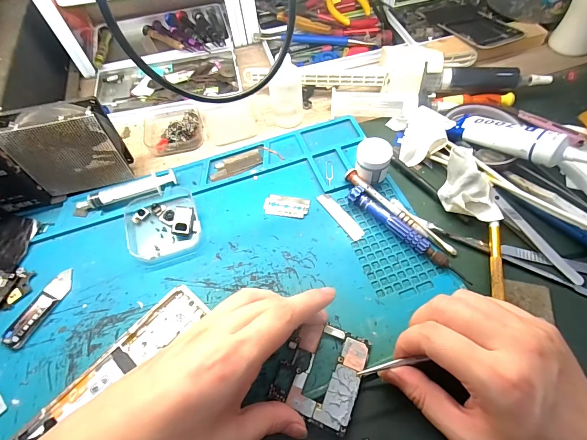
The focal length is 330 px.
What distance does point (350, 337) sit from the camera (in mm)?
252

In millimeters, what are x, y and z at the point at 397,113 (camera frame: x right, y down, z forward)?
(117, -119, 372)

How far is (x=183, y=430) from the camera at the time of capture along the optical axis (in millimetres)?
170

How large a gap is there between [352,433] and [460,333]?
10.0 centimetres

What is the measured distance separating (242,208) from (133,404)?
18.9 centimetres

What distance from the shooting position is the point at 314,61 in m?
0.438

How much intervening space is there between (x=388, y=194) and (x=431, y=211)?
0.043 m

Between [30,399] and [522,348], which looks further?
[30,399]

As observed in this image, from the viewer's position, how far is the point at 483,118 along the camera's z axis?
0.340 m

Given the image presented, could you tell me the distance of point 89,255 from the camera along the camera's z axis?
307 mm

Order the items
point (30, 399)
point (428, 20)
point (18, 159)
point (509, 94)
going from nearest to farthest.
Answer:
point (30, 399), point (18, 159), point (509, 94), point (428, 20)

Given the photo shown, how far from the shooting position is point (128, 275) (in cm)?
29.4

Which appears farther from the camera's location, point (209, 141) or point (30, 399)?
point (209, 141)

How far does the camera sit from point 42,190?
321 millimetres

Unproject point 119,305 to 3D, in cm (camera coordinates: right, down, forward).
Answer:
(-14.4, 7.1, 28.0)

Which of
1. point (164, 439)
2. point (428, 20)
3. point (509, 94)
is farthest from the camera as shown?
point (428, 20)

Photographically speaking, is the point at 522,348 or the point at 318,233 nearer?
the point at 522,348

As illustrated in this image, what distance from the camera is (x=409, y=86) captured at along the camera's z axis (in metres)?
0.365

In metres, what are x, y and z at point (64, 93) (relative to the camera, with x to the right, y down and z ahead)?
(-0.280, -0.155, 0.414)

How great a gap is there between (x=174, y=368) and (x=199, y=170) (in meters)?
0.215

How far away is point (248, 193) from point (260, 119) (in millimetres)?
113

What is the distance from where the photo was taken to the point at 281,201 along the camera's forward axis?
1.065ft

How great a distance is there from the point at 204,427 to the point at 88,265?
197mm
